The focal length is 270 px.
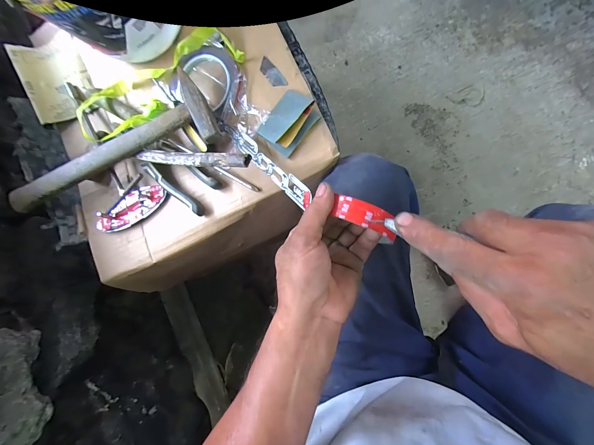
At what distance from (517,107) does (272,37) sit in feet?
2.51

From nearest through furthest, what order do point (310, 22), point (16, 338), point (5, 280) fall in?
point (16, 338) → point (5, 280) → point (310, 22)

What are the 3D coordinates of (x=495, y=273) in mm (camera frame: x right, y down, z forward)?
(107, 28, 144)

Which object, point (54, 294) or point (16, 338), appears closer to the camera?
point (16, 338)

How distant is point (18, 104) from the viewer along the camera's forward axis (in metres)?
0.40

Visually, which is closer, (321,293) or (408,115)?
(321,293)

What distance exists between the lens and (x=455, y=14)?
79.7cm

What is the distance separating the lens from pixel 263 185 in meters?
0.35

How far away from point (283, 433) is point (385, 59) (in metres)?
0.93

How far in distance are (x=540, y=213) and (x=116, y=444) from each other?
831 millimetres

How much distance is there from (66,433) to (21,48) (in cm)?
67.3

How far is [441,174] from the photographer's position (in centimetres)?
76.0

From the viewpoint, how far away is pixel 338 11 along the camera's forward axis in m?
0.83

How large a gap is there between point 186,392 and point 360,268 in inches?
27.34

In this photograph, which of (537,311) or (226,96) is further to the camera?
(226,96)

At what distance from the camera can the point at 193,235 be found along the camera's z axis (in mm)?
364

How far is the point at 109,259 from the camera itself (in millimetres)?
377

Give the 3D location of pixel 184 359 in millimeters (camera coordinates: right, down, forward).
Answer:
(-304, 372, 725)

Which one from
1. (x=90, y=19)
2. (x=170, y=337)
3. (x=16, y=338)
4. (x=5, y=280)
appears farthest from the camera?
(x=170, y=337)

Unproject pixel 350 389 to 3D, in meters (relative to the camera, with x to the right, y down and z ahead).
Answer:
(0.069, 0.213, 0.343)

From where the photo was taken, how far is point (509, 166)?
2.418 feet

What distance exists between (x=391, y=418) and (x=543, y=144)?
2.830 ft

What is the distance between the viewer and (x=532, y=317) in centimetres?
13.6
